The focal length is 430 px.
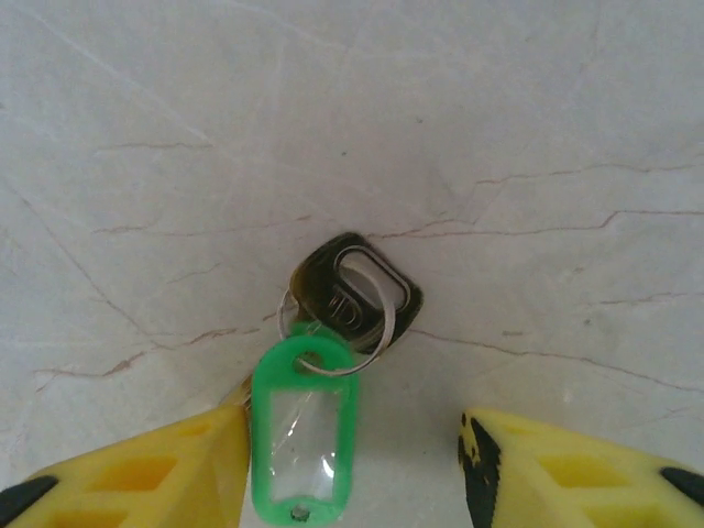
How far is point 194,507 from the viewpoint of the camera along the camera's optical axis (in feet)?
0.209

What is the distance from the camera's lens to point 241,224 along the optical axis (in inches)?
3.48

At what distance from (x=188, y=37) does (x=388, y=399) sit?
83 mm

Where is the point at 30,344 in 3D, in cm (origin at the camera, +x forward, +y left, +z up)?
(10.0, 7.4, -1.9)

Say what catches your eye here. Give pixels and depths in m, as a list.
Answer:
- keys [350, 295]: 0.087 m

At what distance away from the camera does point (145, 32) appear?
0.270 feet

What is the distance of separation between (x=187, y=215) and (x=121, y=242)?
0.055 feet

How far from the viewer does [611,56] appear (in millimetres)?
74

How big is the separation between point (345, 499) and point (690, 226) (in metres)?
0.088

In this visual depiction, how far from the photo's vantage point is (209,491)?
70mm

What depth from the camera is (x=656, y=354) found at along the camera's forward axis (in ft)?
0.277

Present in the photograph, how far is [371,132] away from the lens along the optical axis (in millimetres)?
82

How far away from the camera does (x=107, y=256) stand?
0.306 ft

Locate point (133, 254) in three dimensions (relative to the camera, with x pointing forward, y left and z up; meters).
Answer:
(0.093, 0.046, 0.002)

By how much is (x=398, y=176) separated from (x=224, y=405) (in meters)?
0.059
